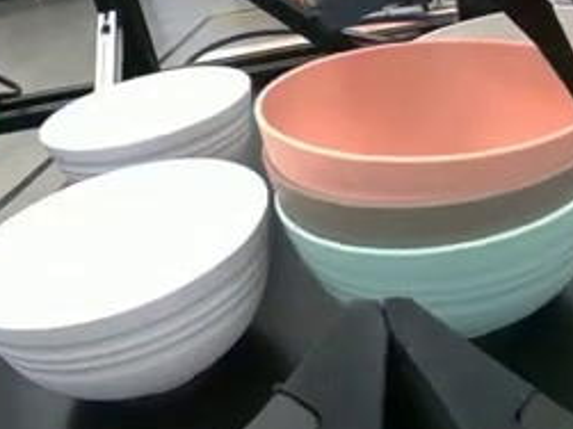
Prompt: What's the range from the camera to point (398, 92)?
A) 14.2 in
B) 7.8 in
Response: A) 14.2 in

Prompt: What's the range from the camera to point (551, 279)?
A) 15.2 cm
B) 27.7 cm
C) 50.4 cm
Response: B) 27.7 cm

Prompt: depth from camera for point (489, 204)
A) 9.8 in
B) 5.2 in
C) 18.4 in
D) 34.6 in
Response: A) 9.8 in

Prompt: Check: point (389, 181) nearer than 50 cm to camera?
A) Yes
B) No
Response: A) Yes

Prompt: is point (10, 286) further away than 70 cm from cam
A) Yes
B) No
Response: B) No

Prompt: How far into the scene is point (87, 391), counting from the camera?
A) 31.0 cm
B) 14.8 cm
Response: A) 31.0 cm

